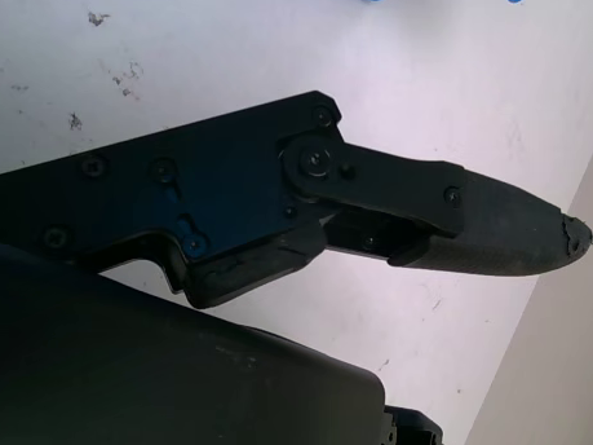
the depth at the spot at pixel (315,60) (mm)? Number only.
214
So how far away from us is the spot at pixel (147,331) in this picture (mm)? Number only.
64
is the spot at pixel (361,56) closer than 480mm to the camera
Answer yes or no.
yes
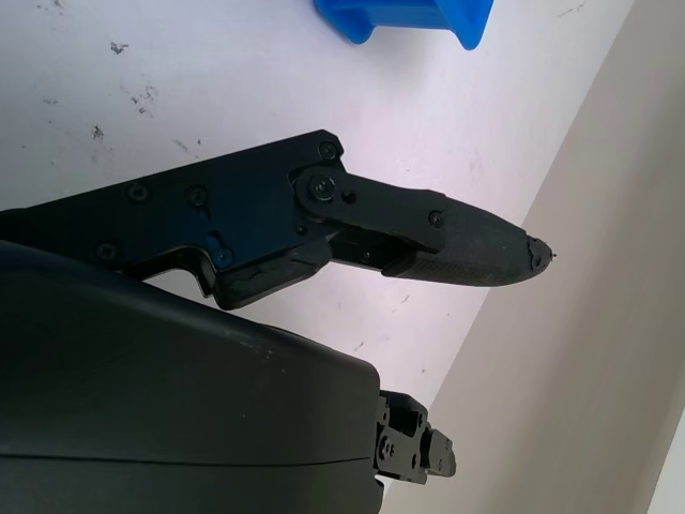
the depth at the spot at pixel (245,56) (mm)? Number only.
179
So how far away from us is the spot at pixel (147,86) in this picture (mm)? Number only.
152
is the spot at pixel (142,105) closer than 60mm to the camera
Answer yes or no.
no
